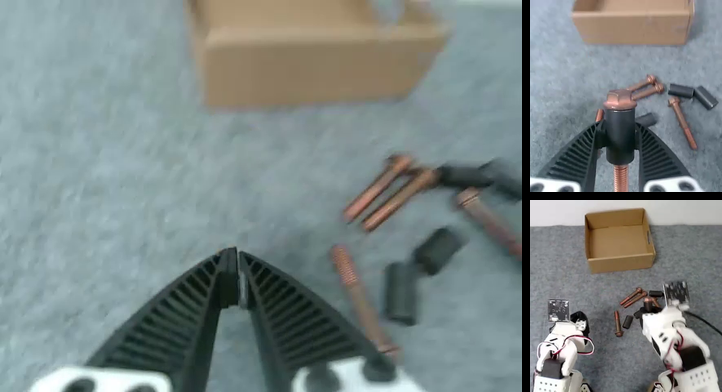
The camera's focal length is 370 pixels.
Of pixel (377, 224) and pixel (11, 300), the shallower in depth is pixel (11, 300).
The distance between the lens and pixel (481, 176) is 27 centimetres.
Subtracting the depth of the box at (318, 57) from that of pixel (382, 24) gives 9 centimetres.
From the lens, pixel (434, 145) is about 31 centimetres away.
The distance from the camera to pixel (229, 325) is 21 centimetres.
Pixel (479, 169) lies at roughly 28 centimetres from the camera.
The straight-line distance between the box at (318, 57) and pixel (11, 300) is 25 centimetres.
